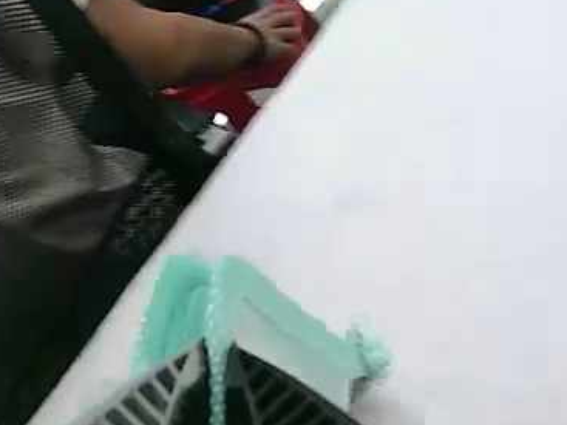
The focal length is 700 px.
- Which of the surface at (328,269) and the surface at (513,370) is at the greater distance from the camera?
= surface at (328,269)
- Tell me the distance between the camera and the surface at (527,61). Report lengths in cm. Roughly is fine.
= 35
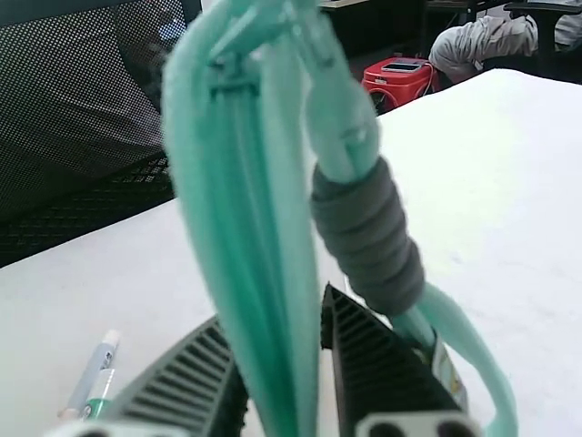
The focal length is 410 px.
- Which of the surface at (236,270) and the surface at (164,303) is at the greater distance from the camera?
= surface at (164,303)
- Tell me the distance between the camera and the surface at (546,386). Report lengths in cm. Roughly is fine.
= 23
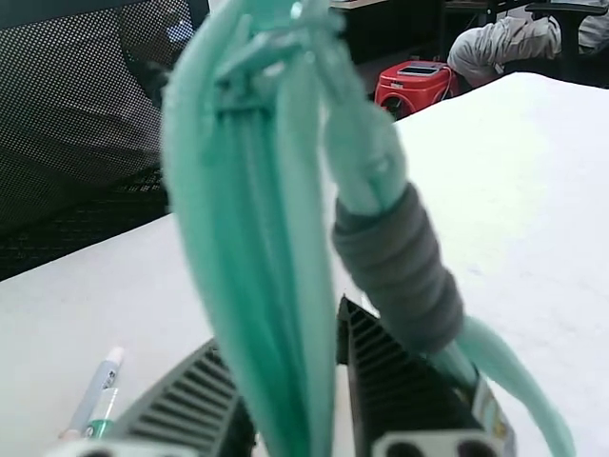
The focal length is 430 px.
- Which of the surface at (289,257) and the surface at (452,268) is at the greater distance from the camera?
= surface at (452,268)
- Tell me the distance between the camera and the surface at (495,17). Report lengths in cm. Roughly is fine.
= 191
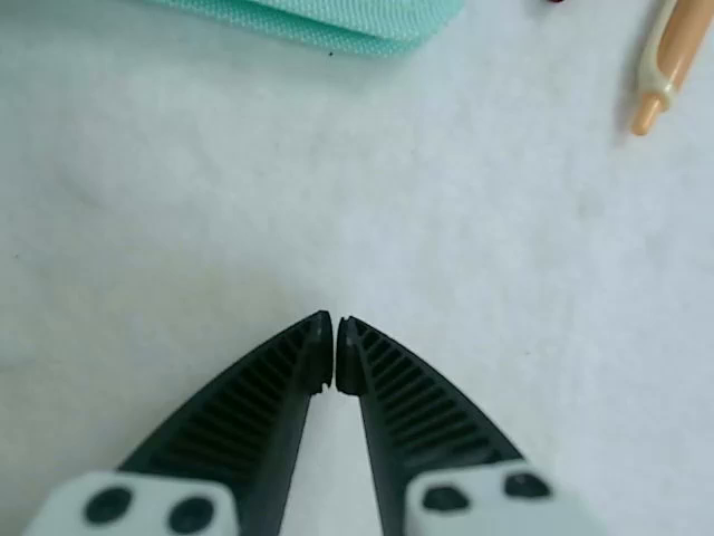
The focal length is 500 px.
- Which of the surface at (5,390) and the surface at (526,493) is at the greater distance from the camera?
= surface at (5,390)
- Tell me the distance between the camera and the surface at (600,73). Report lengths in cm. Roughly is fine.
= 19
